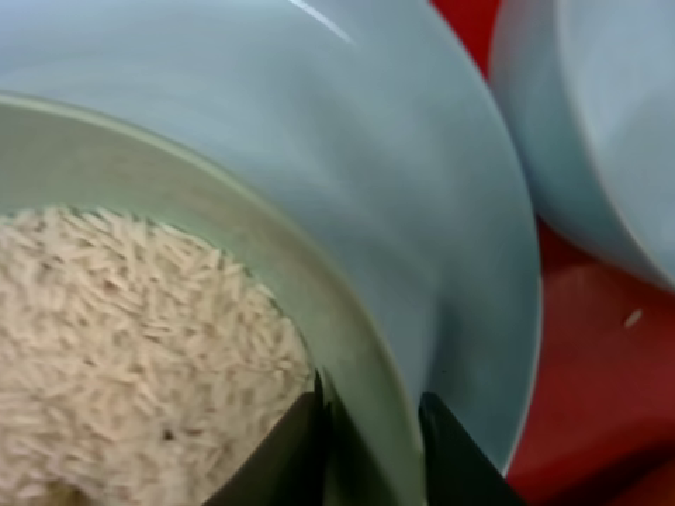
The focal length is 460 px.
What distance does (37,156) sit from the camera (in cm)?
8.5

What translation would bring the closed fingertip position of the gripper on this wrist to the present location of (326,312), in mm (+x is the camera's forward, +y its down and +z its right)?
(0, -22, -9)

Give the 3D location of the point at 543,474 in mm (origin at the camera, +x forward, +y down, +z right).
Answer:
(133, 67, 63)

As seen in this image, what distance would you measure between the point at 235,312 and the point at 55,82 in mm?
60

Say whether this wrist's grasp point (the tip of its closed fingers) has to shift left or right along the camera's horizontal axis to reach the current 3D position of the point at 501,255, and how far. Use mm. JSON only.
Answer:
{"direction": "right", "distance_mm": 32}

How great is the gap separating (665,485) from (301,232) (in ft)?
0.424

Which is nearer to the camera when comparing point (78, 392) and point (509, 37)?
point (78, 392)

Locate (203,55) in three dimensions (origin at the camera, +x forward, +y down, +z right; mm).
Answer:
(101, -43, -29)

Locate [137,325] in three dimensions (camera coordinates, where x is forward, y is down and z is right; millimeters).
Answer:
(93, 14, -39)

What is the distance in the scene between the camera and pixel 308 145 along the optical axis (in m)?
0.106

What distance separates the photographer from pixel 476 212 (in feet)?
0.348

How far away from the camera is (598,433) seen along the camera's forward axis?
135mm

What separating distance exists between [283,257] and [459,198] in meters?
0.044

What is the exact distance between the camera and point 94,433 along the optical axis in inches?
3.64

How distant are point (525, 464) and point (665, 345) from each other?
60 millimetres

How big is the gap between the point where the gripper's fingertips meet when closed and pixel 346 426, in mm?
5

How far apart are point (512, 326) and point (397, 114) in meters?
0.057

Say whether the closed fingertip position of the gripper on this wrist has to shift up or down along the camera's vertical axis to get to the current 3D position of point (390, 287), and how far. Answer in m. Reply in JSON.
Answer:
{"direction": "up", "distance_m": 0.026}

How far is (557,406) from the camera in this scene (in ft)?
0.433

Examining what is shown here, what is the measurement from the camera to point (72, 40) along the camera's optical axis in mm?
96

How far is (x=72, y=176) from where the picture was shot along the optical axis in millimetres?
88

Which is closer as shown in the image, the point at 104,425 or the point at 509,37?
the point at 104,425

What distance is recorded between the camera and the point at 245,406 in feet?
0.317

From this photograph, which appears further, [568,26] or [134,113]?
[568,26]

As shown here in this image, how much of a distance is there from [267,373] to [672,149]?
0.444 ft
